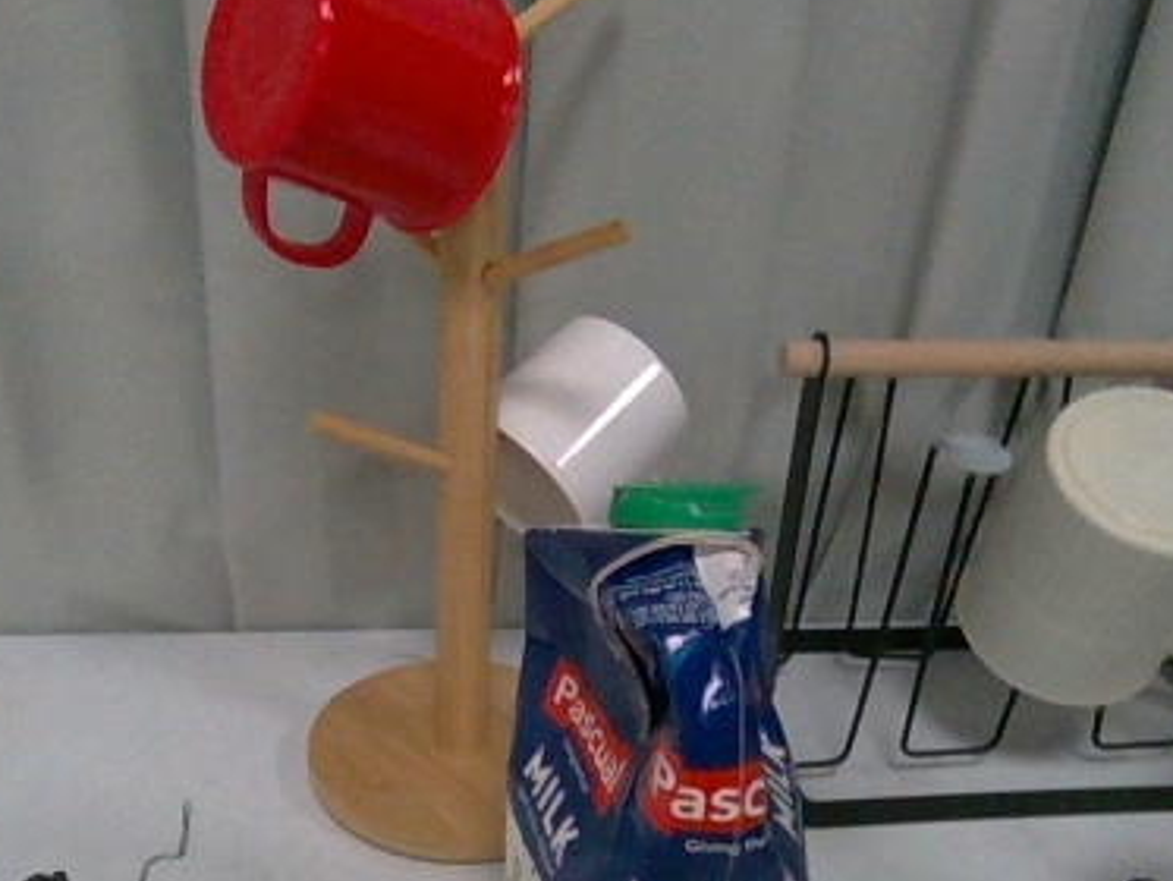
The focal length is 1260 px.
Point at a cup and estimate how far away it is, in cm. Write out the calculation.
Pixel: (363, 77)
Endpoints: (202, 60), (499, 163)
Size in pixels = √((499 − 202)² + (163 − 60)²) = 314 px
Physical size ≈ 9.0 cm
Depth = focal length × physical size / size in pixels = 1260 × 9.0 / 314 = 36.1 cm
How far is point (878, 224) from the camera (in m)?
0.51
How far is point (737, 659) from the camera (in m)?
0.25
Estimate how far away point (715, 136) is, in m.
0.47
